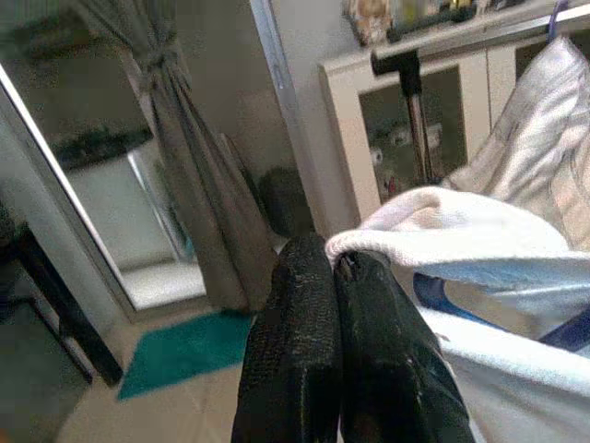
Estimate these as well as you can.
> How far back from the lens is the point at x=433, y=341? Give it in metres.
0.063 metres
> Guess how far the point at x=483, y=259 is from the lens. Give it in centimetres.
8.7 centimetres
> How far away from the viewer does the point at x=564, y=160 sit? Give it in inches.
15.3 inches
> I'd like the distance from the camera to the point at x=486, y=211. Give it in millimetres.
111 millimetres
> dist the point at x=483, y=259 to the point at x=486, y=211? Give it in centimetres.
2.9 centimetres
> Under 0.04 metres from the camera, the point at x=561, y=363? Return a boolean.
false
